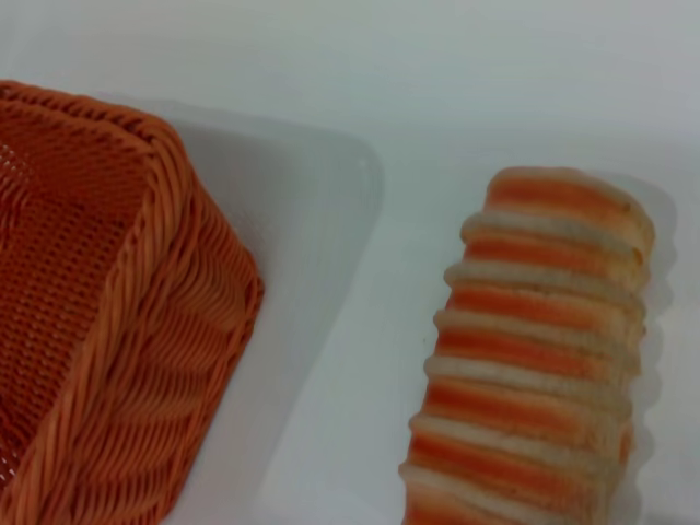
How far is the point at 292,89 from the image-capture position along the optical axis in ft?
1.141

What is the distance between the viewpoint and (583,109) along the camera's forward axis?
25.1 cm

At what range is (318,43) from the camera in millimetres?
348

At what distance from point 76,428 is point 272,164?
0.169 m

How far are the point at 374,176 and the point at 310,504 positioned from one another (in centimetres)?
14.1

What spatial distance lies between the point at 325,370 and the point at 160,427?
69mm

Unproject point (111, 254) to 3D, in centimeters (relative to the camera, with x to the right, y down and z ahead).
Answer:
(-13.9, -0.6, 37.7)

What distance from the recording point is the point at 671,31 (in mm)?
241

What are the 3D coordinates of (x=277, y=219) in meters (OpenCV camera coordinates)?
(-0.039, -0.022, 0.323)

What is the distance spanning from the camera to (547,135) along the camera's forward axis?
25.5 centimetres

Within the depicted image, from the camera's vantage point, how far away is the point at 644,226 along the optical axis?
0.205 metres

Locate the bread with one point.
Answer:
(543, 350)

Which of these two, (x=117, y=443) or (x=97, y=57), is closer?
(x=117, y=443)

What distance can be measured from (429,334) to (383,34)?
15.5 cm

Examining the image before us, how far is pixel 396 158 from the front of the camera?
11.57 inches

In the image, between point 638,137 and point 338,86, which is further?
point 338,86

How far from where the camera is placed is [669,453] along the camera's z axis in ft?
0.652
